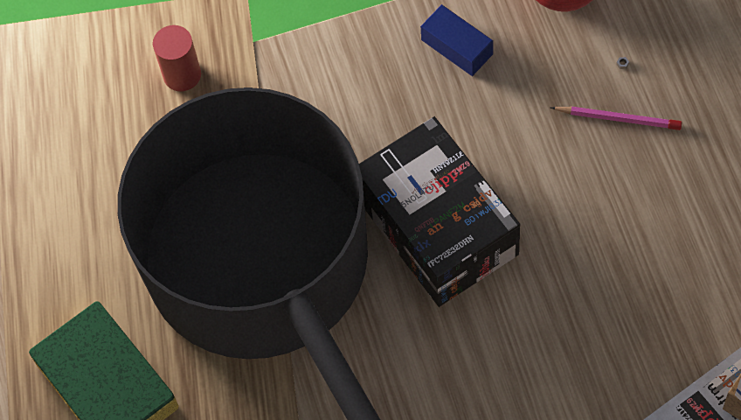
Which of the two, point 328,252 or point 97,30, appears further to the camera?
point 97,30

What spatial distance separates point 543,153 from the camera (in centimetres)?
164.2

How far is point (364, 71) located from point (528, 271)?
0.24m

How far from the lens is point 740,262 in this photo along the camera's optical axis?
5.207 feet

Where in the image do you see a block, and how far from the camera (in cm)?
(457, 40), 166.5 cm

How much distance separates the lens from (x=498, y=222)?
5.066 ft

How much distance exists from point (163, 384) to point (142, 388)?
0.69 inches

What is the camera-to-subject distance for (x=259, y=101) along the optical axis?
156.6 cm

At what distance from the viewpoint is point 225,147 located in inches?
64.25

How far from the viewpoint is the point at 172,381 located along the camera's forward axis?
156.9cm

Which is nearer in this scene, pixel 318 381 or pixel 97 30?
pixel 318 381

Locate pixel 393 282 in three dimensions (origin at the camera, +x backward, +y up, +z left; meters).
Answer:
(-1.598, -0.062, -0.020)

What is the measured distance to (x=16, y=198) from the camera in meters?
1.65

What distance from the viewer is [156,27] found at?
1.72m

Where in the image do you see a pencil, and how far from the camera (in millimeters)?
(620, 117), 1643 millimeters

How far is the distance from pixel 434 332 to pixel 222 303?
183mm

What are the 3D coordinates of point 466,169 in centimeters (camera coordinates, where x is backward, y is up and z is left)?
(-156.7, 3.4, -8.0)

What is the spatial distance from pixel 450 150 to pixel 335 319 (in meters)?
0.17
